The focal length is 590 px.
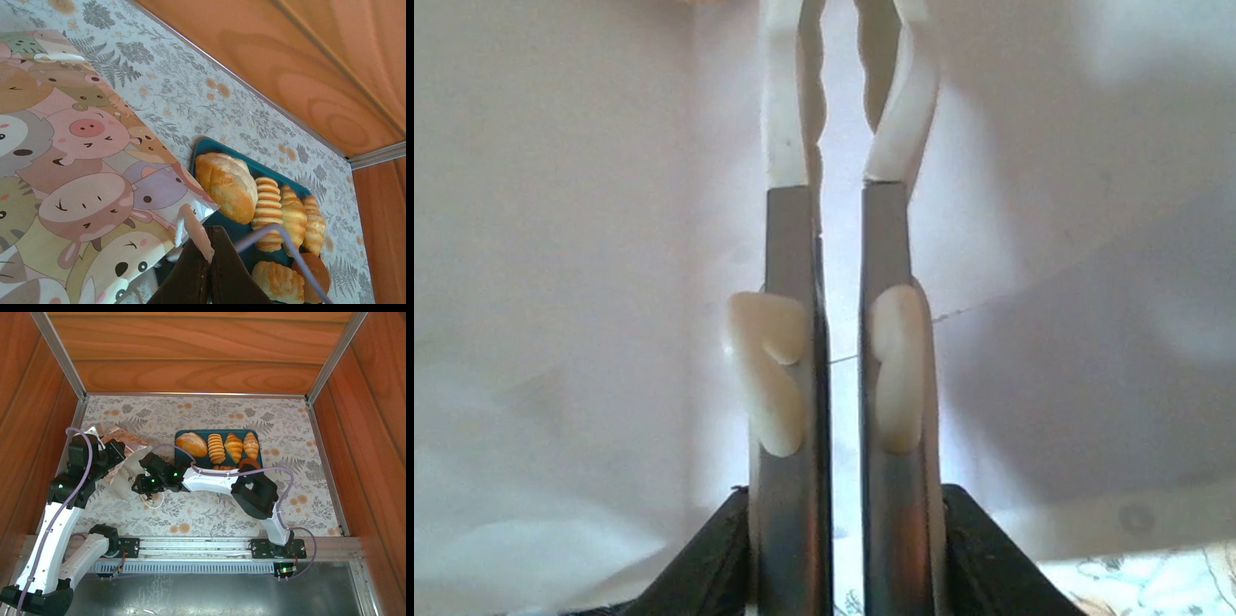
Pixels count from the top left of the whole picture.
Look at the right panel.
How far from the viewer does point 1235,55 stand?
12.2cm

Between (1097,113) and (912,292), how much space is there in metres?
0.088

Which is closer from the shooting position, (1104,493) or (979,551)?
(979,551)

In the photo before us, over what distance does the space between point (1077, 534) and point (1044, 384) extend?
1.56 inches

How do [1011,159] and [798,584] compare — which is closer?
[798,584]

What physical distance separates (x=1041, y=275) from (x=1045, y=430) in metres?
0.041

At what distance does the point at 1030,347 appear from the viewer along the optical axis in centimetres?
15.7

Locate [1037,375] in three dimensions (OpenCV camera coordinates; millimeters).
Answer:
(57, 18, 156)

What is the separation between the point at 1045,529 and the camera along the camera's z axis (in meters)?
0.156

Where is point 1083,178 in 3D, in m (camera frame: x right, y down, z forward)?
(0.064, -0.032, 0.146)

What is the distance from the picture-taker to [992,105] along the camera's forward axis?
0.163 meters

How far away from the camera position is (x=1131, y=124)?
5.39 inches

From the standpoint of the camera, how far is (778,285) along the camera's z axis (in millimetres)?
94

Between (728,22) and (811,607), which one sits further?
(728,22)

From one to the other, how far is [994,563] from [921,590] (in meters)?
0.016

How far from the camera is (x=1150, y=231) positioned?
0.443 ft

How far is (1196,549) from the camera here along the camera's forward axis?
0.430 feet
